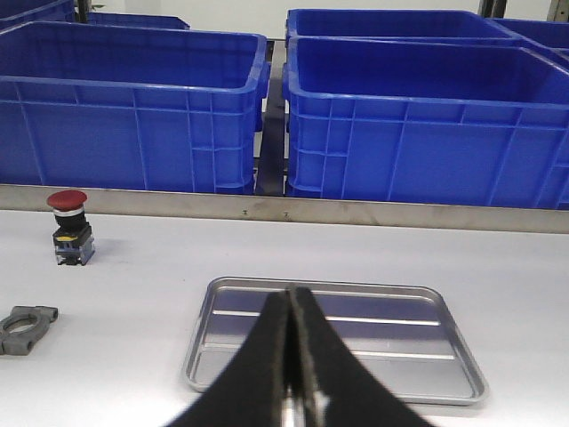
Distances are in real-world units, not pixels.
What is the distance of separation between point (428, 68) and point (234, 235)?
0.501 metres

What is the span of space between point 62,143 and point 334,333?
0.573 m

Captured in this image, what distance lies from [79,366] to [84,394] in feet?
0.105

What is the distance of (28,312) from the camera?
1.290 ft

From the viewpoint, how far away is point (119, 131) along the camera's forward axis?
1.829ft

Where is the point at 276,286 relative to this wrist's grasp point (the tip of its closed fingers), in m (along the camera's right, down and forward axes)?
(-0.008, 0.055, 0.340)

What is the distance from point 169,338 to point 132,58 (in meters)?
0.591

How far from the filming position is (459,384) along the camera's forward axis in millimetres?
351

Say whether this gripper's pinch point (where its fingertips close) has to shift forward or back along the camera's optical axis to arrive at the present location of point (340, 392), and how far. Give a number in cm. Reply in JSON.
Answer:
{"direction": "back", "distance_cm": 4.7}

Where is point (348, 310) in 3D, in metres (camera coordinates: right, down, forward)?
(0.066, 0.106, 0.431)

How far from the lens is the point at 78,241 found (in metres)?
0.474

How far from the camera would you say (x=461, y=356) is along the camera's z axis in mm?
376

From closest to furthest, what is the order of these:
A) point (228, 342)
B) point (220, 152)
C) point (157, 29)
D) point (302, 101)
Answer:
point (228, 342) → point (302, 101) → point (220, 152) → point (157, 29)

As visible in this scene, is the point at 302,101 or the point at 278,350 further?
the point at 302,101

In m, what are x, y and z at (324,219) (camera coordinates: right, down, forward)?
(0.060, 0.022, 0.606)

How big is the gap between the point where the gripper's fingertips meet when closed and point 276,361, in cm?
3.7

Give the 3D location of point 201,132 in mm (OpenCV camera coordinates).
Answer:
(-102, -90, 555)

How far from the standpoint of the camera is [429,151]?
0.563 m

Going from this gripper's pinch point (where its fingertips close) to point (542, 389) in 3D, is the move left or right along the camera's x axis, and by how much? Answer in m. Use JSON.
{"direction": "right", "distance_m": 0.206}

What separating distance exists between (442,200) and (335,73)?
1.120 ft

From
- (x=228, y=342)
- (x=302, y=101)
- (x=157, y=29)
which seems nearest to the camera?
(x=228, y=342)

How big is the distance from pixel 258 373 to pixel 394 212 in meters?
0.546

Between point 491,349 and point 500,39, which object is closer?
point 491,349

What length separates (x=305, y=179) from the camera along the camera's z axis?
1.945ft

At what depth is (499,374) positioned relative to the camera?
0.365 m

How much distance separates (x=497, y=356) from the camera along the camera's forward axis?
0.385 metres

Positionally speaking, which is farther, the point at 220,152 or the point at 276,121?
the point at 276,121
